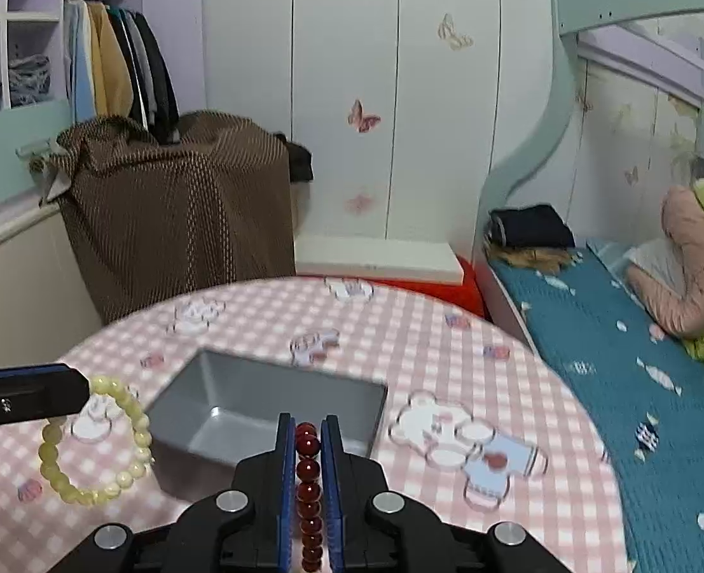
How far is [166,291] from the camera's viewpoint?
92.7 cm

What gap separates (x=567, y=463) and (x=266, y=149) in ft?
3.47

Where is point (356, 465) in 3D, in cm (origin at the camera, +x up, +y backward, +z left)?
(-4.6, -9.4, -0.2)

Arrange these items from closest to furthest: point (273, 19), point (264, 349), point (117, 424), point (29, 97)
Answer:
point (117, 424)
point (264, 349)
point (29, 97)
point (273, 19)

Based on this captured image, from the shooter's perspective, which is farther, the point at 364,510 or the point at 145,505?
the point at 145,505

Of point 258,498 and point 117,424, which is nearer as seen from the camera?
point 258,498

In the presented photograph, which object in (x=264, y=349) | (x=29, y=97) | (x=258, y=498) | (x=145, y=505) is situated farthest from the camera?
(x=29, y=97)

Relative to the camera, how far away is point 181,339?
1.326 feet

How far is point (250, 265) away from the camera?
99.4cm

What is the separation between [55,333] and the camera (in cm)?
81.4

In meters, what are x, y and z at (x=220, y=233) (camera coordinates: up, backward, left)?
(0.122, -0.843, 0.291)

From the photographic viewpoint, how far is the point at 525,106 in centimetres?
134.4

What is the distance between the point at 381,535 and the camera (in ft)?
0.23

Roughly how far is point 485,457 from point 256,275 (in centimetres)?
85.7

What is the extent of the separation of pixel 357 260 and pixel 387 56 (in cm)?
80.4

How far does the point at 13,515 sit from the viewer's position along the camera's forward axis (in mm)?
174

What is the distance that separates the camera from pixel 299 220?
162.6cm

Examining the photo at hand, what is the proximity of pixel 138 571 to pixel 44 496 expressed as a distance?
26.4 centimetres

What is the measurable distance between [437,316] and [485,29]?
135.4 centimetres

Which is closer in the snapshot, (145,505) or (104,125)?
(145,505)

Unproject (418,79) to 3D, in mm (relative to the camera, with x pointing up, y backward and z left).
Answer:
(793, -1346, -274)

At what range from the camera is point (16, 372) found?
0.341 ft

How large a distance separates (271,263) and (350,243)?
1.592 feet
